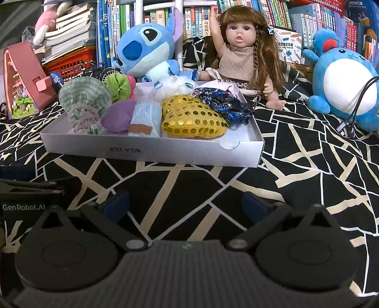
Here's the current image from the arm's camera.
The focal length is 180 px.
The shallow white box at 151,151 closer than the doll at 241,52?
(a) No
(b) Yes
b
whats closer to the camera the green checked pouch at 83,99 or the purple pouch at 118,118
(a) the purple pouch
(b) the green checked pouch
b
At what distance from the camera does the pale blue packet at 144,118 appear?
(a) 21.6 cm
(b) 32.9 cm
a
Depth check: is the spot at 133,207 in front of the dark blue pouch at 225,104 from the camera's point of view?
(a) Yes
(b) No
a
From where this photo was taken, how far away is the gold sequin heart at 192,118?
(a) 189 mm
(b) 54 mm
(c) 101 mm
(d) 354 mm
a
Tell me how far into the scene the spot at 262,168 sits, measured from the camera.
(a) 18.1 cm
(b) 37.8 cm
a
